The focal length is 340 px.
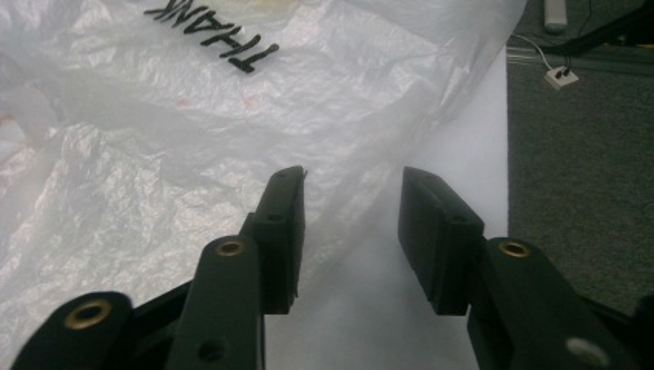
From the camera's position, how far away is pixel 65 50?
0.21 meters

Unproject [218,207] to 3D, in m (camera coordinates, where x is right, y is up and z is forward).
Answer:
(-0.039, -0.008, 0.122)

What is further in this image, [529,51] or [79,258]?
[529,51]

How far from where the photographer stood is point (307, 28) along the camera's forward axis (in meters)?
0.18

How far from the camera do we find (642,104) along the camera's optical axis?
101.2cm

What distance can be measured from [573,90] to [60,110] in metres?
1.32

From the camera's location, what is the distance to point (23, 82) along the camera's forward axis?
0.20m

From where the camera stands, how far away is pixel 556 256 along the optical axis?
0.81m

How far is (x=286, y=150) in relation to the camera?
0.458ft

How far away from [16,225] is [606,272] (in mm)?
1028

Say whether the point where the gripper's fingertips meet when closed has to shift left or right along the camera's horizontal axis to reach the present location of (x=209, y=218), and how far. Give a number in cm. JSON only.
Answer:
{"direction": "left", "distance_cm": 5.1}

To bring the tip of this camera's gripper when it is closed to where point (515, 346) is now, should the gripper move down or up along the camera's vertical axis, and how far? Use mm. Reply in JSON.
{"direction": "down", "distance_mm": 19}

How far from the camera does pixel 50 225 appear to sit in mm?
126

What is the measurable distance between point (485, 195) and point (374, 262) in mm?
54

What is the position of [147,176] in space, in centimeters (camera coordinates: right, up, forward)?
(-7.5, 0.3, 13.9)

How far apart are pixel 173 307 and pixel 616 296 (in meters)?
0.99

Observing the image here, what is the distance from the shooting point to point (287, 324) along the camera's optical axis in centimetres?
12.0

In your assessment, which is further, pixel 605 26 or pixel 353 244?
pixel 605 26

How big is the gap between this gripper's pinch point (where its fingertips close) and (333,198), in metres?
0.008

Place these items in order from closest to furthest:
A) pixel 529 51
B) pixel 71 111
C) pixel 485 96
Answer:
pixel 485 96
pixel 71 111
pixel 529 51

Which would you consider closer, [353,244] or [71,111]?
[353,244]

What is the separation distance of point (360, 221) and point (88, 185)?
0.12 m

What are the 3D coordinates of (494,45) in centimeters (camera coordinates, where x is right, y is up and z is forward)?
(7.9, 6.6, 15.7)

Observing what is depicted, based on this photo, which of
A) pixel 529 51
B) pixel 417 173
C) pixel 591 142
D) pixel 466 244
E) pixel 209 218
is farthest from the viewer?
pixel 529 51

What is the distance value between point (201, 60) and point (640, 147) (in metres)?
1.22

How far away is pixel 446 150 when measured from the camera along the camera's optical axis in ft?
0.43

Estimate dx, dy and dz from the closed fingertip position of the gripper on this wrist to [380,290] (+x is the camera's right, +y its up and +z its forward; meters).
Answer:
(0.011, -0.032, 0.011)
